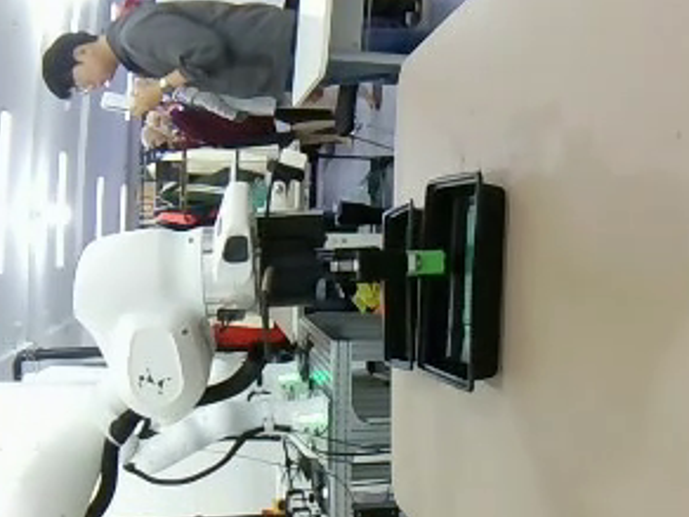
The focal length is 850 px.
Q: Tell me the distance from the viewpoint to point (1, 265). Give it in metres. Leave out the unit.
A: 5.34
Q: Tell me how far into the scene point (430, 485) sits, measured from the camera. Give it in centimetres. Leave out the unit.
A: 94
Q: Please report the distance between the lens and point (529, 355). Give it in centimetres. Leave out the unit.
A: 66
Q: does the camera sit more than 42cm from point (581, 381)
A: yes
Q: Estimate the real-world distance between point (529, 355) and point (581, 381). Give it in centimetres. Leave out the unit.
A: 10
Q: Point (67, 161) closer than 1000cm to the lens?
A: yes
